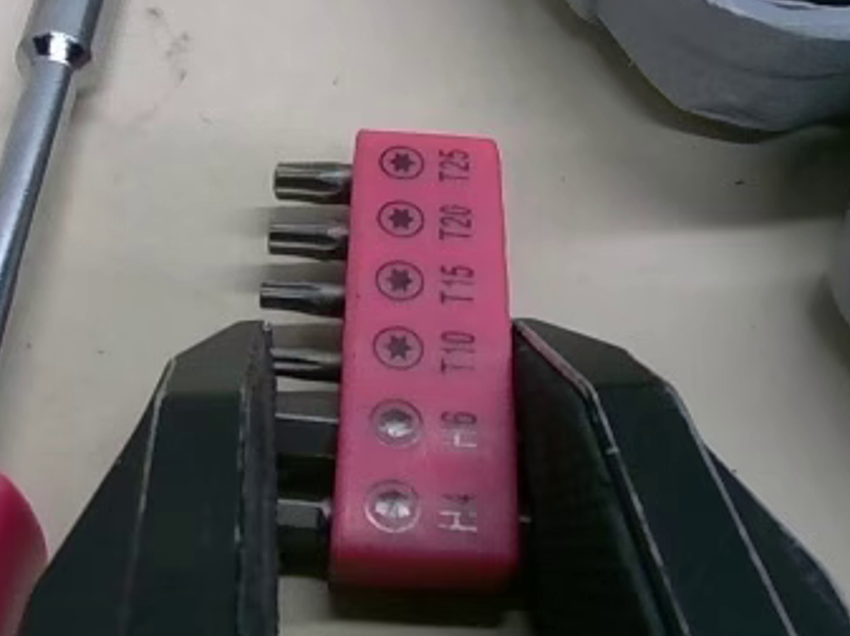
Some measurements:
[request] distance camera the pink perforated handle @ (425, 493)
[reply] 86 millimetres
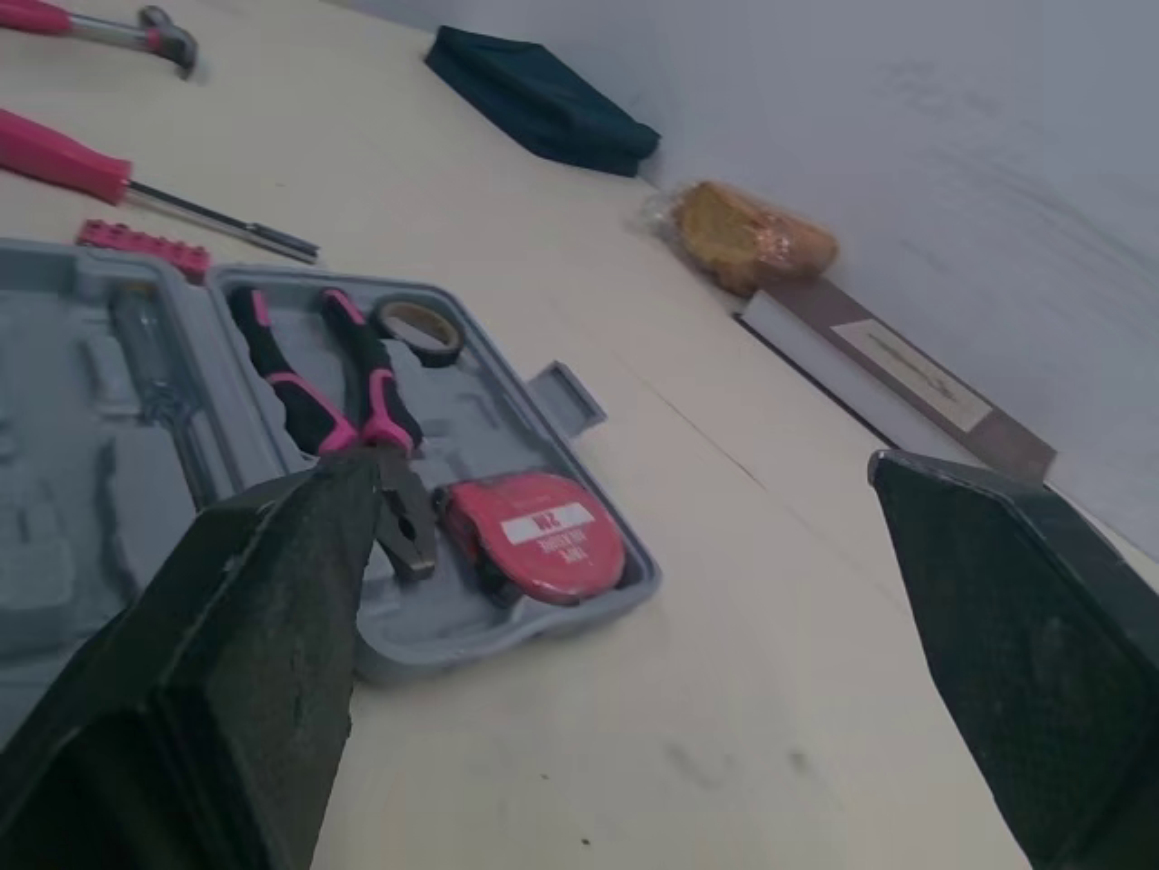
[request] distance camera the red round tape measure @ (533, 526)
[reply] 251 millimetres
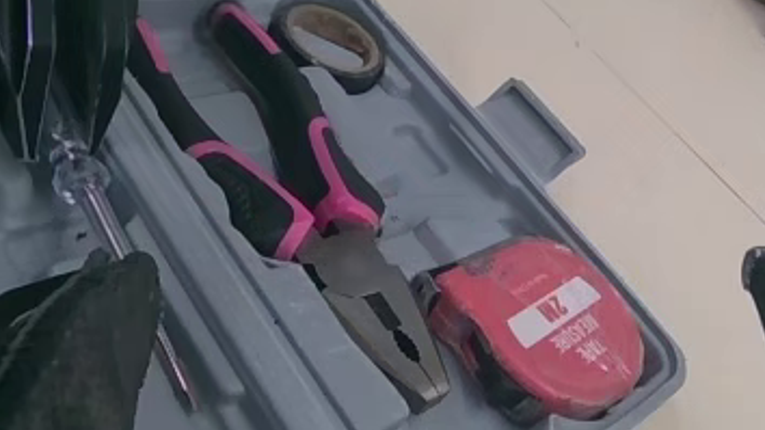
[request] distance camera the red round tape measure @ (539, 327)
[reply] 244 millimetres
